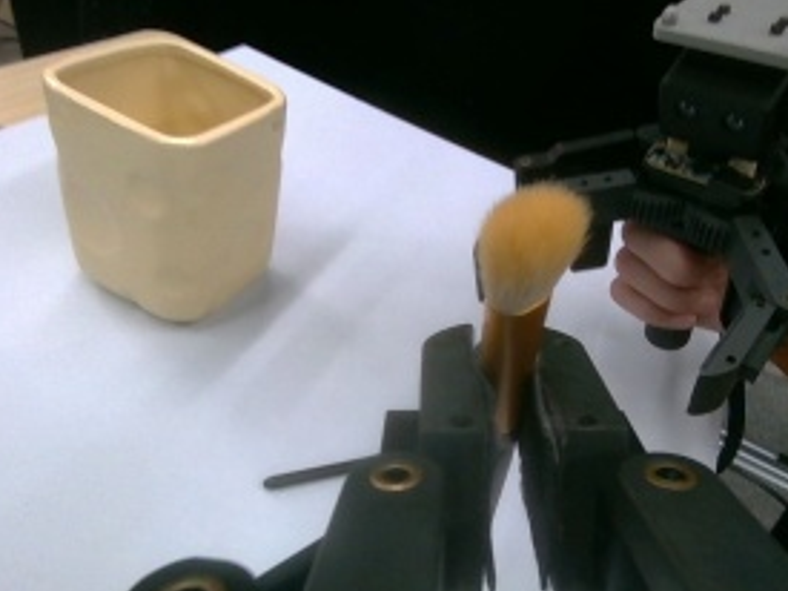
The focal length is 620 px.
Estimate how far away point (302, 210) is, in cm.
42.3
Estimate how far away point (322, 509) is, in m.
0.274
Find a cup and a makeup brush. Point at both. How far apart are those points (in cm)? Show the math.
Cup: pixel (167, 116), depth ~ 32.9 cm
Makeup brush: pixel (537, 225), depth ~ 7.2 cm
Offset in the image plane ~ 18.8 cm
Depth offset = 32.9 - 7.2 = 25.7 cm
Distance = sqrt(offset in the image plane**2 + depth offset**2) = sqrt(18.8**2 + 25.7**2) = 31.8 cm
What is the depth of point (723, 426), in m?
0.413
